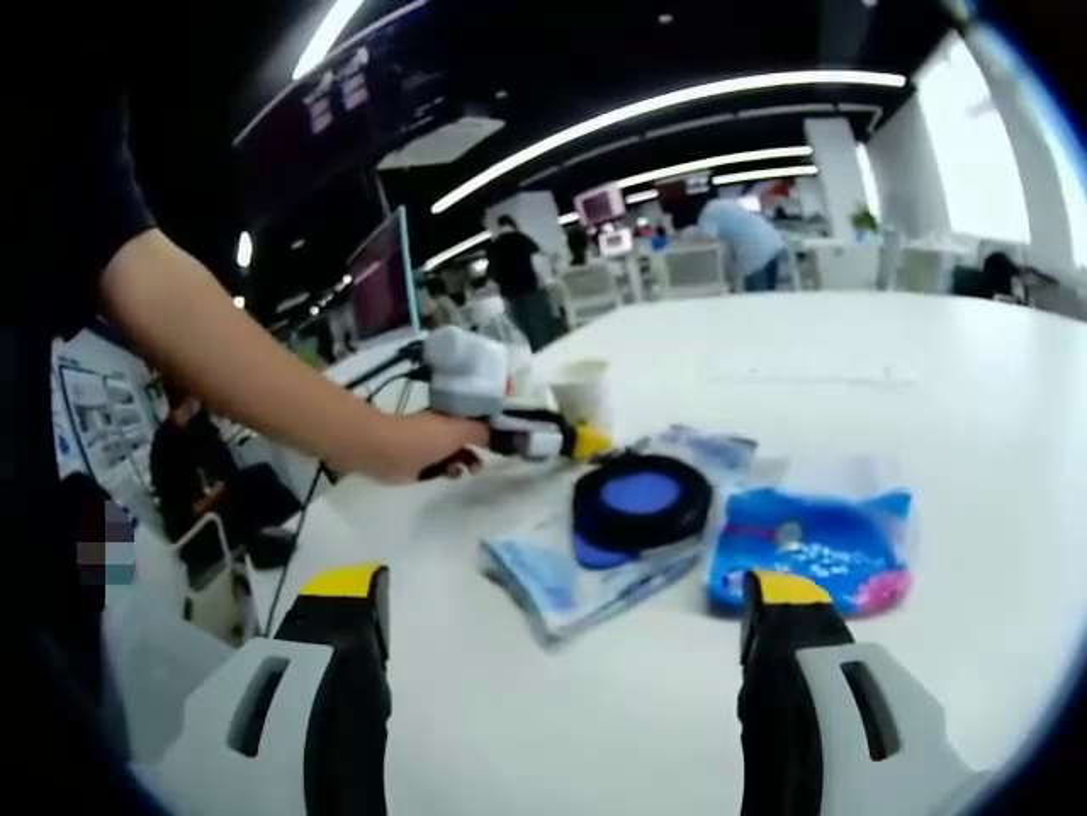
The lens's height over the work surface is 8 inches.
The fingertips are 4 inches off the work surface.
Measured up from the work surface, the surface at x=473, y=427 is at 3 inches.
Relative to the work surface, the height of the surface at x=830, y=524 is 1 inch.
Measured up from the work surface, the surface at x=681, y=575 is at 0 inches.
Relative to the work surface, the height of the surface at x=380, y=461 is 4 inches.
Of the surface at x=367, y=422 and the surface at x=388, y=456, the surface at x=367, y=422 is higher.
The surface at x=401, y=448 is 4 inches above the work surface.
